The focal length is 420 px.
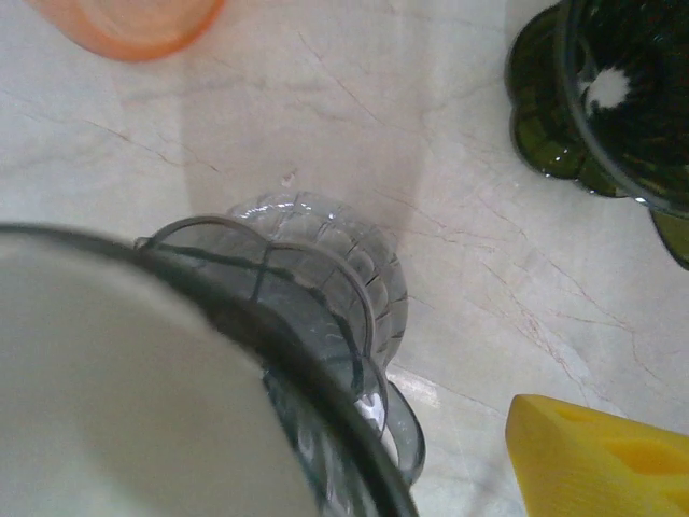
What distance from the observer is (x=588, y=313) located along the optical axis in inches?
8.38

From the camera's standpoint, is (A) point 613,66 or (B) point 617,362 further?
(B) point 617,362

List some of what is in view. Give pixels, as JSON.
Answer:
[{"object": "filter", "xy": [108, 377]}, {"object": "dripper", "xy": [312, 291]}, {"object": "orange cup", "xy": [129, 16]}]

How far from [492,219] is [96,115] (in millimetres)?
210

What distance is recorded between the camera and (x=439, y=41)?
0.20 m

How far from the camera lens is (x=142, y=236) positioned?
0.751 ft

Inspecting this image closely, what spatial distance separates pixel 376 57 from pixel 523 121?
0.07 metres

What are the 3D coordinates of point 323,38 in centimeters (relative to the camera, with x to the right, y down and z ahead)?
(-0.8, -10.6, 20.0)

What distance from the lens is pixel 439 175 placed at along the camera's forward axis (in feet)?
0.68

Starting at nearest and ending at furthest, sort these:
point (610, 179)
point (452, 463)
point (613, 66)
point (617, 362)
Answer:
point (610, 179), point (613, 66), point (617, 362), point (452, 463)

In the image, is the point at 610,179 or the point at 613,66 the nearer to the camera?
the point at 610,179

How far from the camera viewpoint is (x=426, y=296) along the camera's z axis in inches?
8.65

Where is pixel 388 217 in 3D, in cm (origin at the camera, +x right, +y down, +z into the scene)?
(2.5, -2.2, 21.4)

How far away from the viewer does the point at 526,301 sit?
0.21 metres

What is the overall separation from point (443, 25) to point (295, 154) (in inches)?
3.59

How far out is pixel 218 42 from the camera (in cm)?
20.5

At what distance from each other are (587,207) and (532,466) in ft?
0.52

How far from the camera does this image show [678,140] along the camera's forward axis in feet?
0.54
